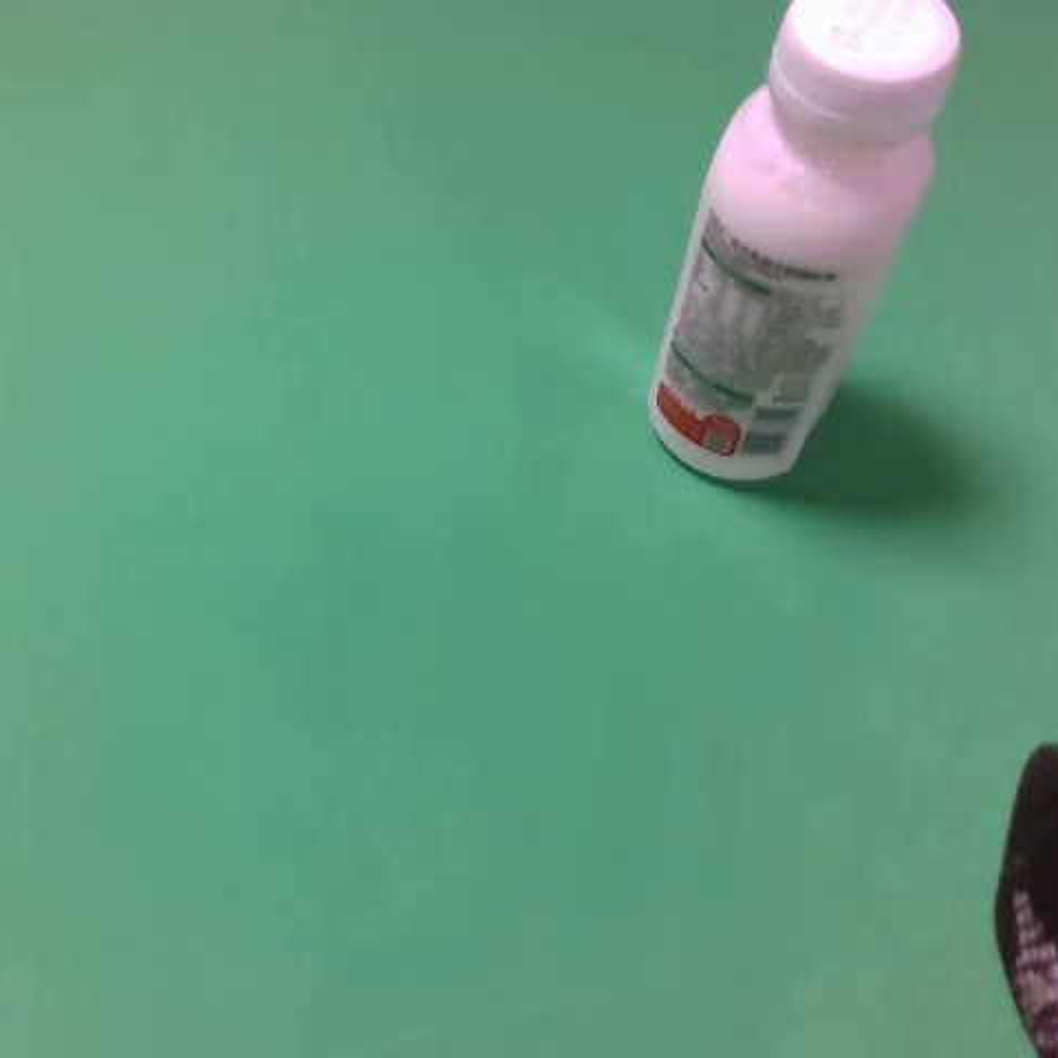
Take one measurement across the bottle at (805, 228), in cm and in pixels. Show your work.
Actual span ≈ 5.0 cm
Endpoints: (705, 181), (889, 267)
Span in pixels = √((889 − 705)² + (267 − 181)²) = 203 px
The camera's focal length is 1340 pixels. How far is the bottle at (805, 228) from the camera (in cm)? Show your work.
Depth = focal length × actual span / span in pixels = 1340 × 5.0 / 203 = 33.0 cm
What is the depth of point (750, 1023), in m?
0.335
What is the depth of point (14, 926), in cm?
34.3
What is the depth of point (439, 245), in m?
0.469
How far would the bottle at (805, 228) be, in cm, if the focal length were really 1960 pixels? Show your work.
Depth = focal length × actual span / span in pixels = 1960 × 5.0 / 203 = 48.3 cm
